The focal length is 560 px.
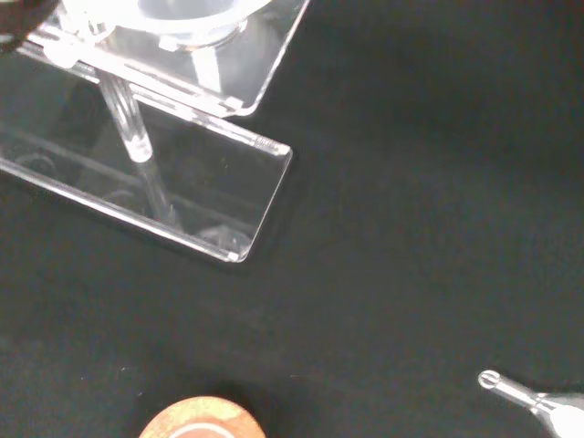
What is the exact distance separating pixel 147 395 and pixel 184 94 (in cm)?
21.1

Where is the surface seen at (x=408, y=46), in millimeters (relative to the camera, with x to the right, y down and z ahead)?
(94, -143, 464)

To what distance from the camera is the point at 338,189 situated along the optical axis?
41.2 cm

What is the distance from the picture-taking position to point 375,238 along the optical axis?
40.1cm

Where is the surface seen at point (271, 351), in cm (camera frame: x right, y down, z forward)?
(-1.5, 8.7, 36.6)

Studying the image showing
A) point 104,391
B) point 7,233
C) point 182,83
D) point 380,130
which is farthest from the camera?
point 380,130

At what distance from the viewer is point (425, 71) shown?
457mm

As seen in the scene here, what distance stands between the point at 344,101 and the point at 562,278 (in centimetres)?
20.7

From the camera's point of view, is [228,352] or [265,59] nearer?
[265,59]

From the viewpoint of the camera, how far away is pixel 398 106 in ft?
1.451

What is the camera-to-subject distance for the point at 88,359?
354mm

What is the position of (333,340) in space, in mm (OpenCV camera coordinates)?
(26, 81, 372)

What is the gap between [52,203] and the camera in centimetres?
38.8

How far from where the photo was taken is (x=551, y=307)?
39.5 cm

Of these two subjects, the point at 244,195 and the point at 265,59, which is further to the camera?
the point at 244,195

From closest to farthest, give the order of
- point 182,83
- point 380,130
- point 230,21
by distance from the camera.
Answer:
point 230,21
point 182,83
point 380,130

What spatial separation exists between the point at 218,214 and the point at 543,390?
249 millimetres

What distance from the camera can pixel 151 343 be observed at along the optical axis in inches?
14.20

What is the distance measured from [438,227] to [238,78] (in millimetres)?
236

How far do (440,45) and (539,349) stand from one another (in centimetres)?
25.3

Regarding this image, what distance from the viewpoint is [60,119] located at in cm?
41.0

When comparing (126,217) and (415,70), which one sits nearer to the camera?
(126,217)

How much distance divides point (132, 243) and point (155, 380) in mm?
94
